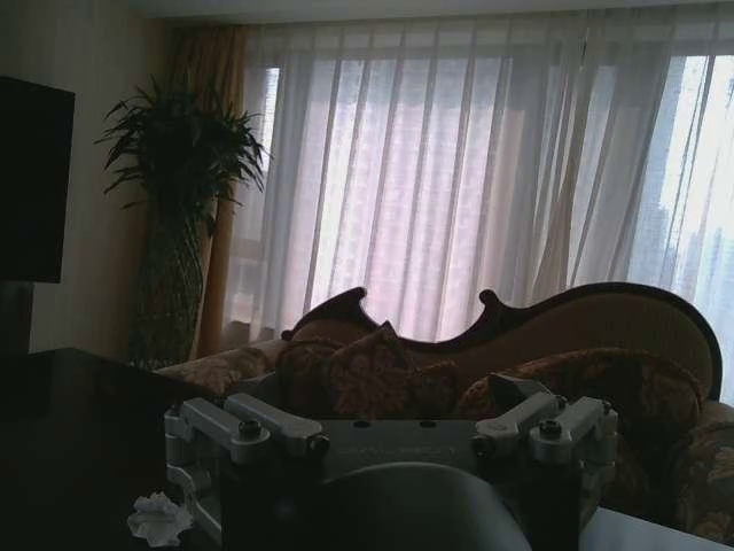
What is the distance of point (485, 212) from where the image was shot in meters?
2.411

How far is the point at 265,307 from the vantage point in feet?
9.462

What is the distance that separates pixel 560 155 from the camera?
2.278 meters

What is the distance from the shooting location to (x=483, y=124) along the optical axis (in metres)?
2.407

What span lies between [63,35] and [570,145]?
8.959 ft

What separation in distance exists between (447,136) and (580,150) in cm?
68.3

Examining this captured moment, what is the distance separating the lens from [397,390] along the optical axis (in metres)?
1.545

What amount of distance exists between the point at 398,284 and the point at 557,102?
125.6cm

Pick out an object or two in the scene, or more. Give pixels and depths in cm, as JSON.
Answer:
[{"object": "wad", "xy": [159, 520], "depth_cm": 40.2}]

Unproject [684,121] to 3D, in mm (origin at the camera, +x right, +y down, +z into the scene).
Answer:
(1533, -744, 2121)

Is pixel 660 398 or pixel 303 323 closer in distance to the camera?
pixel 660 398

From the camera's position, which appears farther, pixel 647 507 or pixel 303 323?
pixel 303 323

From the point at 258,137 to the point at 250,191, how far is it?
34.6cm

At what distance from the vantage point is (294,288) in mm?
2811

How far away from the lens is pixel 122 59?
105.47 inches

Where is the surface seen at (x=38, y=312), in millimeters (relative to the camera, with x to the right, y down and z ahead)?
(-1772, 194, 2435)

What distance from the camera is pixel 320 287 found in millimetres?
2745

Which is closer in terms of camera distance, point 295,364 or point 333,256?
point 295,364
